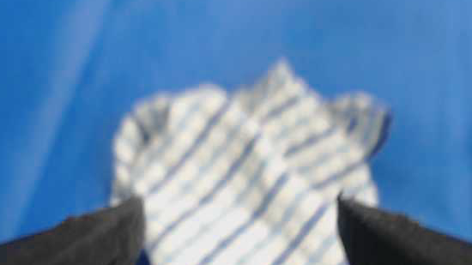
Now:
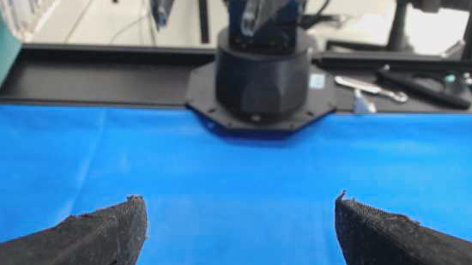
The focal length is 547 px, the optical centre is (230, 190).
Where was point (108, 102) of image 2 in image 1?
out of view
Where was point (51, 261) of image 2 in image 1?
on the gripper
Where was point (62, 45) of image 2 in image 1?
out of view
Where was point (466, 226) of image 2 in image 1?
out of view
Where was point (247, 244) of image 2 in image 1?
[358, 28]
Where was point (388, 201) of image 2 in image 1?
out of view
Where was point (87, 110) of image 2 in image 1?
out of view
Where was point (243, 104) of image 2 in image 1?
out of view
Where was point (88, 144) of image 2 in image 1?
out of view
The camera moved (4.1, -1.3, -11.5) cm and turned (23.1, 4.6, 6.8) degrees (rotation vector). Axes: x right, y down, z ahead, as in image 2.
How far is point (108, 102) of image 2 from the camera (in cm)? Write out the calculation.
Match in image 1: out of view, so can't triangulate
Depth by eye: about 77.5 cm
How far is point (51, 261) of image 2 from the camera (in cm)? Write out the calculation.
Match in image 1: it moves with the camera, so can't triangulate
Depth by eye: about 10.7 cm
